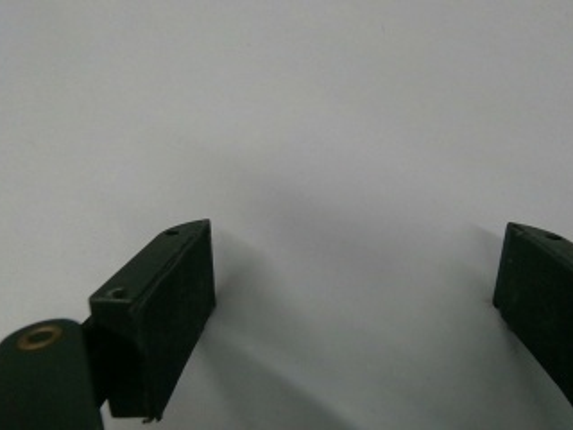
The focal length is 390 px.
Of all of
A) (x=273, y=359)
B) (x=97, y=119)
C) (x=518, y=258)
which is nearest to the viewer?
(x=518, y=258)

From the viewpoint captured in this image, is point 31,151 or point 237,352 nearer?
point 237,352

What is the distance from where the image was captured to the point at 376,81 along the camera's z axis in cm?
14.2

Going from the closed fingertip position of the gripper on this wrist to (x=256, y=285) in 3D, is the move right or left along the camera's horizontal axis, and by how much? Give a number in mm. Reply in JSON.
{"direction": "left", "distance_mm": 25}

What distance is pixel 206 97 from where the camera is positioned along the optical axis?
14.3cm

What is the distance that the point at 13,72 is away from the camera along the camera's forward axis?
0.156 meters

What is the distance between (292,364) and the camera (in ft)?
0.319

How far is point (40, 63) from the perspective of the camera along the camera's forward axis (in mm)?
157

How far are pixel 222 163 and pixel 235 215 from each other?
0.020 meters

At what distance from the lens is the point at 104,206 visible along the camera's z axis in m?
0.123

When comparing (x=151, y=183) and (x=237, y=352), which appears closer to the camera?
(x=237, y=352)

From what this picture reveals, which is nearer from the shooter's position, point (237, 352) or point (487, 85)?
point (237, 352)

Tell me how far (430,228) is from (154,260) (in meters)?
0.077

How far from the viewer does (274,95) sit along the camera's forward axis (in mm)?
141

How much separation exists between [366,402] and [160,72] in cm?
13.3

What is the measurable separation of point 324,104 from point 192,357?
0.092 metres

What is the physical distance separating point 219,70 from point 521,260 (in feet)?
0.401

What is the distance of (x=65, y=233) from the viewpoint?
0.119 m

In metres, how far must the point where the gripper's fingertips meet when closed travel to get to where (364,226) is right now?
0.007

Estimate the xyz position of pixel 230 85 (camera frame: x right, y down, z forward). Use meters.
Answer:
(-0.021, -0.048, 0.146)

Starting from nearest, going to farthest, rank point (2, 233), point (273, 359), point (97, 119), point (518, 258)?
point (518, 258) < point (273, 359) < point (2, 233) < point (97, 119)

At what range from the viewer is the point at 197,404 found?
0.095 m

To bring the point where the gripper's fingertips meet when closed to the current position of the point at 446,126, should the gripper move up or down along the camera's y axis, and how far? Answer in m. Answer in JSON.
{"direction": "up", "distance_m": 0.037}

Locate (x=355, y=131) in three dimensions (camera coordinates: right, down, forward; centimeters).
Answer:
(2.4, -2.8, 13.1)

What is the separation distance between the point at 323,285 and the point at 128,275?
0.053 meters

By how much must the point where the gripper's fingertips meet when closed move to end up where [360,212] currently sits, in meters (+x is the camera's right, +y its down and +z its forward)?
(0.005, -0.007, 0.004)

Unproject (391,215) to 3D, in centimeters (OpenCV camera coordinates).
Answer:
(3.1, 0.0, 11.5)
